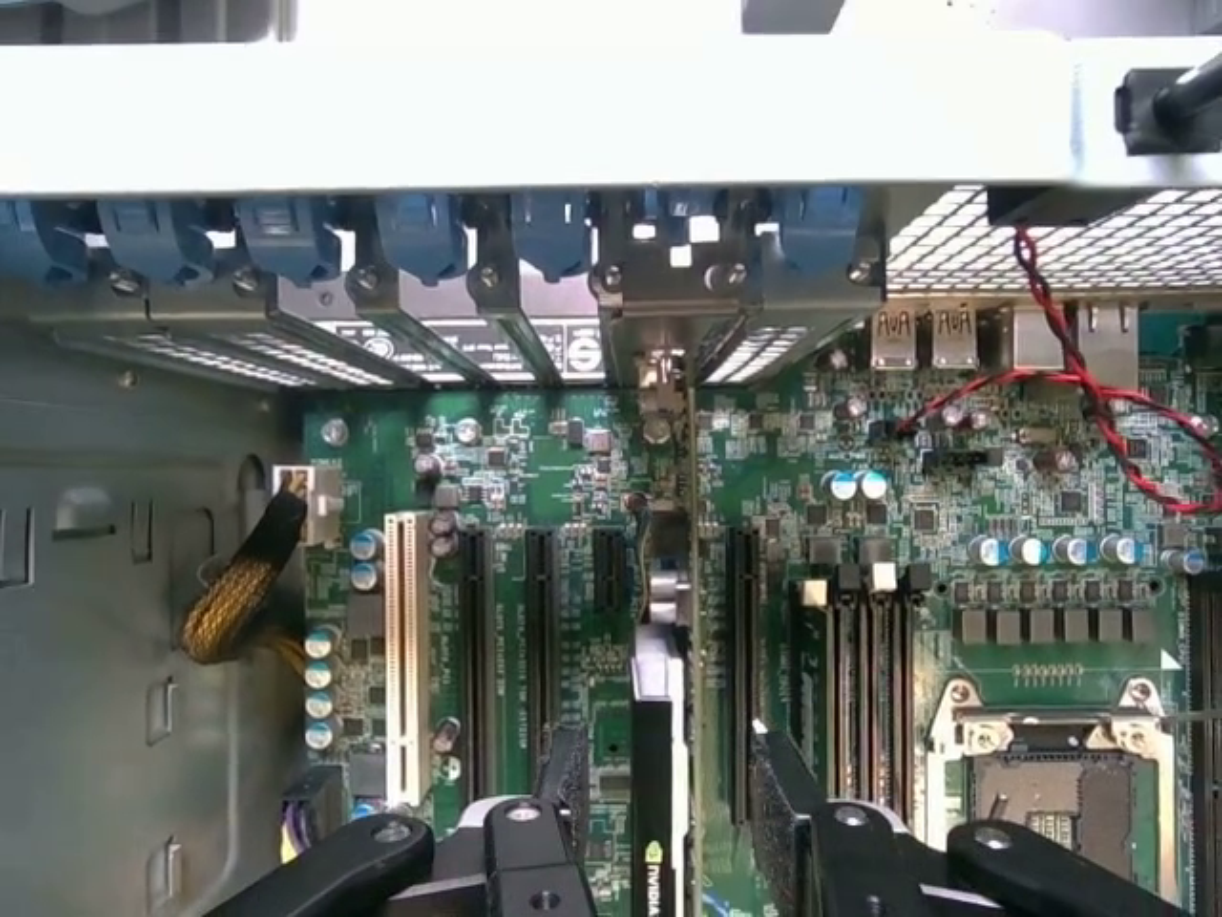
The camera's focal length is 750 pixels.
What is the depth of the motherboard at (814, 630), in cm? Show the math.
True size ≈ 27.2 cm
Edge pixels: (306, 642), (1191, 622)
Apparent size = sqrt((1191 - 306)^2 + (642 - 622)^2) = 885 px
Depth = focal length * true size / apparent size = 750 * 27.2 / 885 = 23.1 cm
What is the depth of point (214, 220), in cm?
12.1
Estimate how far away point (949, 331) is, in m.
0.22
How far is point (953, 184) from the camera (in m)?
0.08
